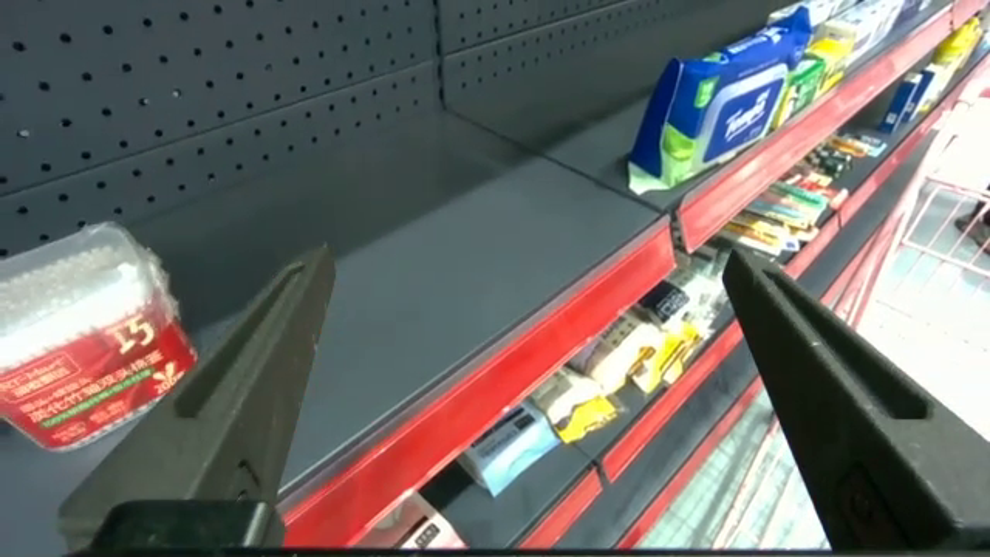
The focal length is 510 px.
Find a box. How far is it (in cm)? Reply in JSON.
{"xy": [520, 440], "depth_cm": 69.7}
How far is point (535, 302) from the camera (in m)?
0.350
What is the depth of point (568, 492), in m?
0.701
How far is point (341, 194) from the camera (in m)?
0.467
